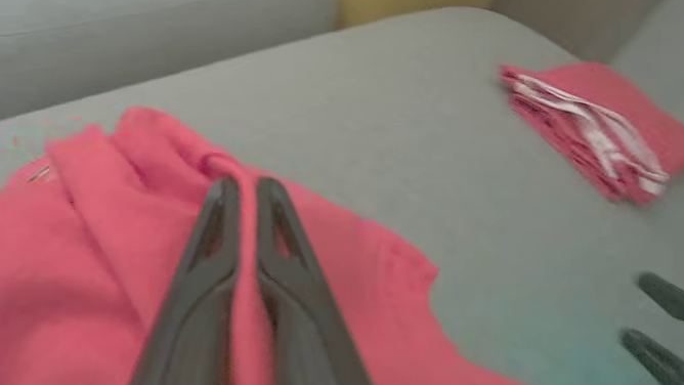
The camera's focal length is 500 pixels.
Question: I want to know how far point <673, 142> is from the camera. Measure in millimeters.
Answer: 569 mm

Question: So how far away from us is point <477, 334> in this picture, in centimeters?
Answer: 35.4 cm

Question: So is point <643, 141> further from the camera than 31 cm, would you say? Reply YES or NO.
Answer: YES

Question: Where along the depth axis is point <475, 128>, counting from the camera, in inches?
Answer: 20.0 in

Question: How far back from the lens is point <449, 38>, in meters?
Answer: 0.631 m

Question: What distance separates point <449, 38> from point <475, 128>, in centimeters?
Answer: 17.7 cm

